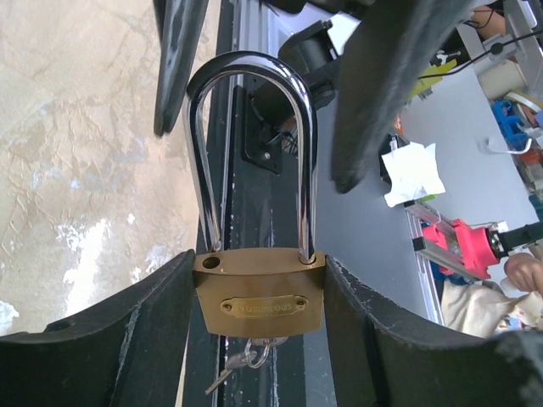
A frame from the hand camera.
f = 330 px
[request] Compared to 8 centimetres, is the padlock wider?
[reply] No
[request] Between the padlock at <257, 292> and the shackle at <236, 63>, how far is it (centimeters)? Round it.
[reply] ~9 centimetres
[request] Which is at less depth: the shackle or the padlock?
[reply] The shackle
